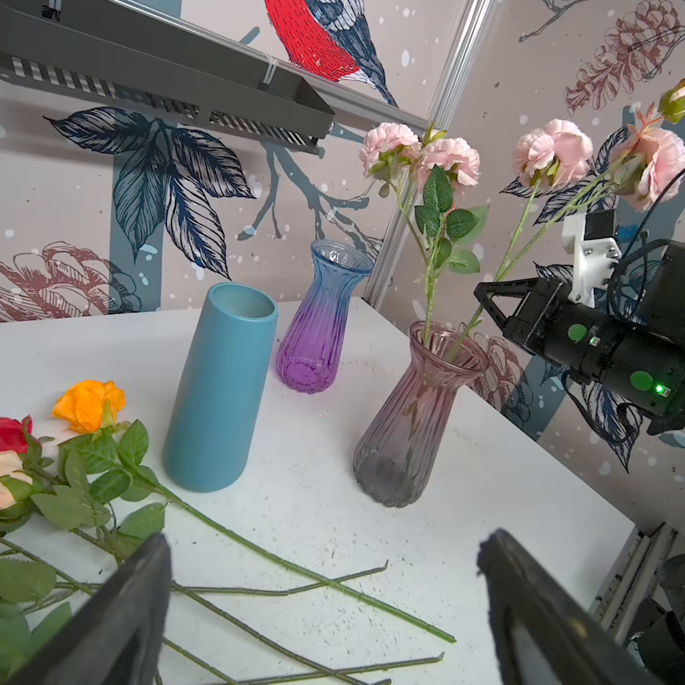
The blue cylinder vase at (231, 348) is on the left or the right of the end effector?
left
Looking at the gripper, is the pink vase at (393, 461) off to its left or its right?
right
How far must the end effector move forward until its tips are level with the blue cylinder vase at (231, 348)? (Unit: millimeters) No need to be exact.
270 mm
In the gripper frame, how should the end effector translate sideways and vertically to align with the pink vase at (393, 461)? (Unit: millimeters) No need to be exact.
right 89 mm, down 282 mm
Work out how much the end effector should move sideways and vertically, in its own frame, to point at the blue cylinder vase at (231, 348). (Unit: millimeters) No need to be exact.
left 86 mm, down 105 mm
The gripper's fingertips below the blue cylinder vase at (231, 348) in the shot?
yes
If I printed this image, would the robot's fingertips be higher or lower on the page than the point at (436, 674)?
higher
